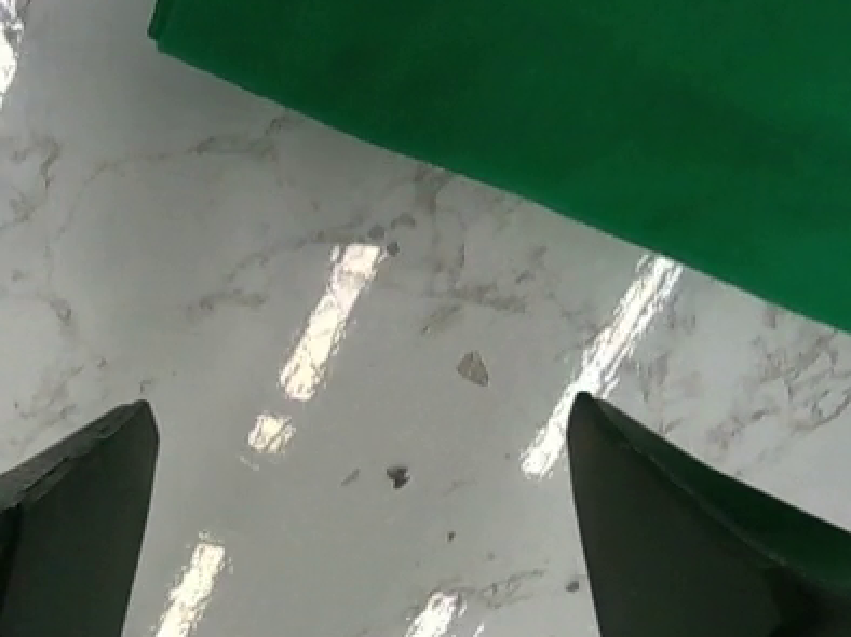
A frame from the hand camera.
Q: How far left/right must the TCP travel to sit in line with the green cloth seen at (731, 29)?
A: 0.077 m right
Q: How far should I advance the hand so its fingertips are level with the green cloth?
A: ~0.075 m
